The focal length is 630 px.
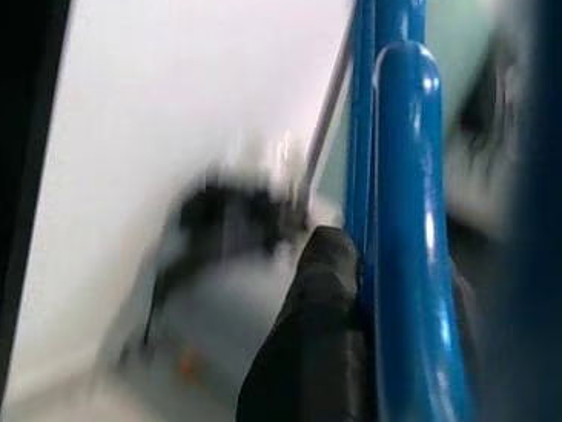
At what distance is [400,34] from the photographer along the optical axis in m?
0.090

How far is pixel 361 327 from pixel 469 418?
1.7 cm

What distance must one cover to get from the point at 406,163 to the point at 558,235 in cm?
2.0

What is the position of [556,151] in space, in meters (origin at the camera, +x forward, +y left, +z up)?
(0.068, -0.031, 0.007)

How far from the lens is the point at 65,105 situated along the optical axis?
0.930 metres

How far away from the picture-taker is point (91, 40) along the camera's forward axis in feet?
2.989

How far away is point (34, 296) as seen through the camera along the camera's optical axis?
105.8cm

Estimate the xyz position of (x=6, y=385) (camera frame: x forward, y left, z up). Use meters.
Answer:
(1.099, 0.452, -0.287)

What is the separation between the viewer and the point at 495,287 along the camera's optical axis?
7.2 cm

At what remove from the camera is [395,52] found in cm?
8.4

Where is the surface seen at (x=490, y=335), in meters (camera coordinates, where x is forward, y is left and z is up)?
(0.071, -0.024, -0.014)

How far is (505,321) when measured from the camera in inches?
2.75

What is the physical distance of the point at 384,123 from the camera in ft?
0.266

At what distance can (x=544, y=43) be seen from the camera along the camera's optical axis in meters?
0.071
